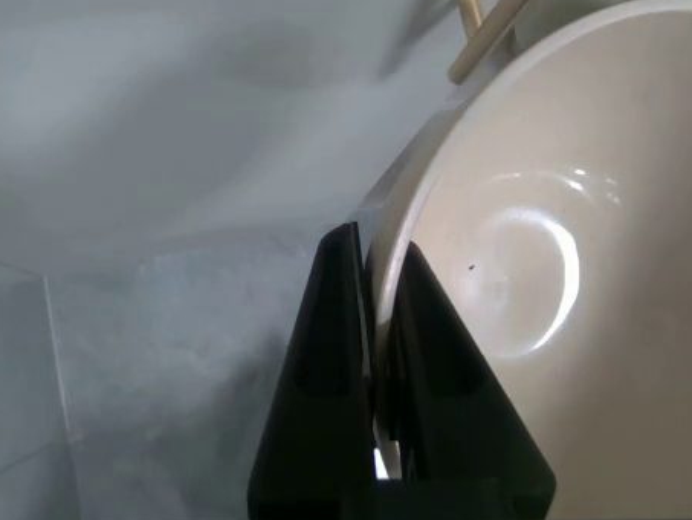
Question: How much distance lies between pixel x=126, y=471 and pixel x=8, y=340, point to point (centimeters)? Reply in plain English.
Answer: ~27.3 centimetres

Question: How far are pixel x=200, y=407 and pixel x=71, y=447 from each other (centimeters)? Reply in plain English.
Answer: Roughly 18.2 centimetres in a straight line.

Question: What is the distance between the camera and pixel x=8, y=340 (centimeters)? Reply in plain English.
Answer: About 53.5 centimetres.

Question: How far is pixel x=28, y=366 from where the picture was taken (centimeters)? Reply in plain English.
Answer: It's about 57.9 centimetres away.

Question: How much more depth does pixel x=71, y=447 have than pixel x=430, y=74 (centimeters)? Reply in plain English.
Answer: My estimate is 33.5 centimetres.

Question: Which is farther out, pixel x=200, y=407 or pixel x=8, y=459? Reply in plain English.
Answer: Pixel x=200, y=407 lies farther out.

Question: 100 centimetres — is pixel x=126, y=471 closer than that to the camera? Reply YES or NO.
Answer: YES

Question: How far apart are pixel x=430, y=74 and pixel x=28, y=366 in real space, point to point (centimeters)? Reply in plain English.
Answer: About 56.1 centimetres, straight-line.

